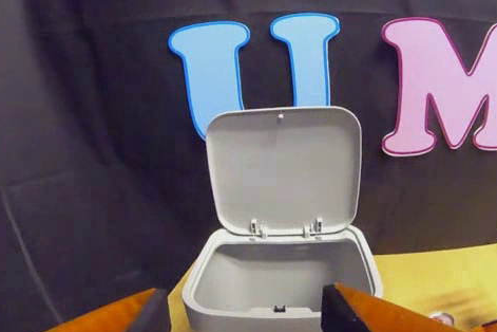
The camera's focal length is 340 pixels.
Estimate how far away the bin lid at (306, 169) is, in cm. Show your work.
Real size ≈ 20.1 cm
Edges: (210, 175), (359, 167)
Size in pixels = sqrt((359 - 210)^2 + (175 - 167)^2) = 149 px
Distance = focal length * real size / size in pixels = 340 * 20.1 / 149 = 45.9 cm
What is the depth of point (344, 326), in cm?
10.7
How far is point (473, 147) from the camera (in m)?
0.605
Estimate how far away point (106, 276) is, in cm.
86.9
